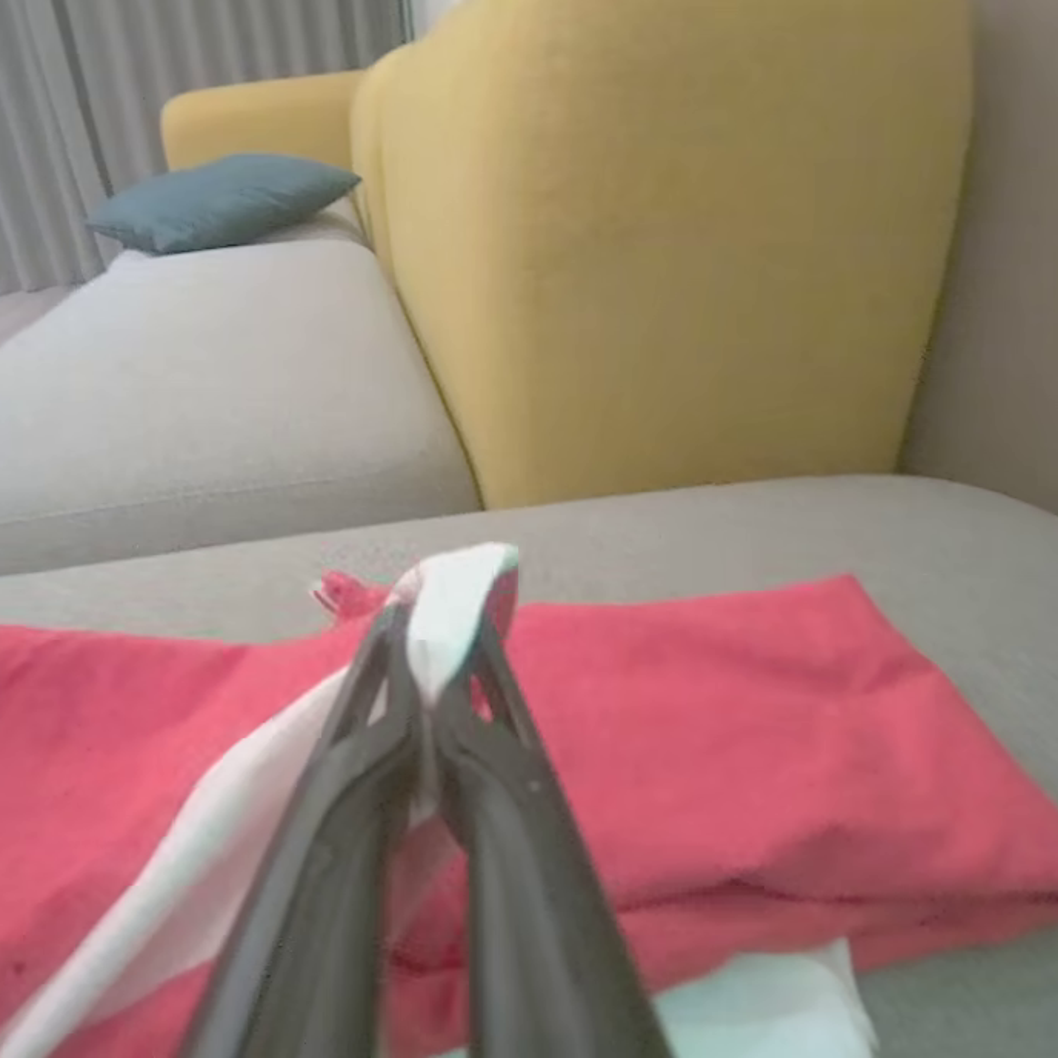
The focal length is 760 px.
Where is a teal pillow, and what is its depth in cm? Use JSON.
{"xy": [225, 202], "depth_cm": 153.1}
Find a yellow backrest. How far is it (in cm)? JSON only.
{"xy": [662, 133], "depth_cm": 43.1}
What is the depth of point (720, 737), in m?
0.21
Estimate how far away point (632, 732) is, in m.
0.21
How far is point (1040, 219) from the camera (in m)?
0.44
